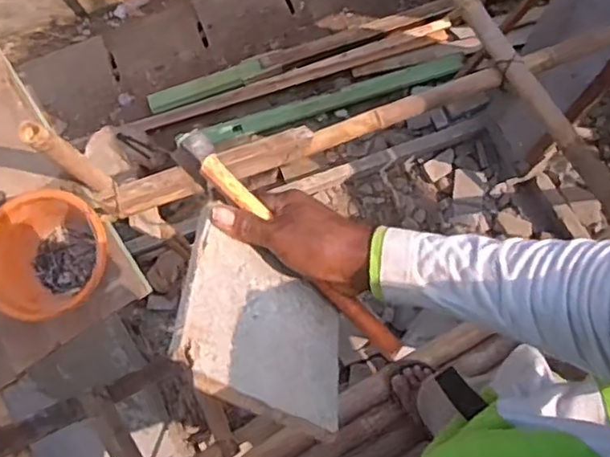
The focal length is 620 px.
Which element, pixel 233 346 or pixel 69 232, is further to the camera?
pixel 69 232

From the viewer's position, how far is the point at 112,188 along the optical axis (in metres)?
1.568

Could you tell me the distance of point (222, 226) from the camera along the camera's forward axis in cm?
50.9

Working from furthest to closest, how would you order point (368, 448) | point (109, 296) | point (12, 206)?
point (109, 296)
point (12, 206)
point (368, 448)

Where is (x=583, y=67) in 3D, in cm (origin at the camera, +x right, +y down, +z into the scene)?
(108.9, -62.7, 237.6)

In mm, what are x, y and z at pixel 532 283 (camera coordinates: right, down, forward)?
(157, 38, 426)

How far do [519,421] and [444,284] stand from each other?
0.391 ft

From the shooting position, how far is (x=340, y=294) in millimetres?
527

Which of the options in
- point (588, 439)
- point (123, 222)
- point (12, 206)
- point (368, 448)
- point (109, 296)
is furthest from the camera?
point (123, 222)

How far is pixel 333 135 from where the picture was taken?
5.211ft

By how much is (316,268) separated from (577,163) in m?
1.264

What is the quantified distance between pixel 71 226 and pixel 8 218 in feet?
0.609

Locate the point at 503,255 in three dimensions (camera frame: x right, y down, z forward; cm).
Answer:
(14.3, 2.0, 44.5)

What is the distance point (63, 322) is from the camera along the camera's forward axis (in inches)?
57.11

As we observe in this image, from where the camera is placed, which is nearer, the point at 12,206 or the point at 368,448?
the point at 368,448

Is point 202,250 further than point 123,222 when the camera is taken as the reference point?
No

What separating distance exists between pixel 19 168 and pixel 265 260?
127.0 centimetres

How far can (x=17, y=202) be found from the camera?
132.7cm

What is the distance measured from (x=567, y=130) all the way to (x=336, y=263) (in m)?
1.299

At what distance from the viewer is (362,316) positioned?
530 millimetres

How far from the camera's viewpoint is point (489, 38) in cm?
161.8

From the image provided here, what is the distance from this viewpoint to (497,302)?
44.3 cm

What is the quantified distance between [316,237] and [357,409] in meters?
0.134
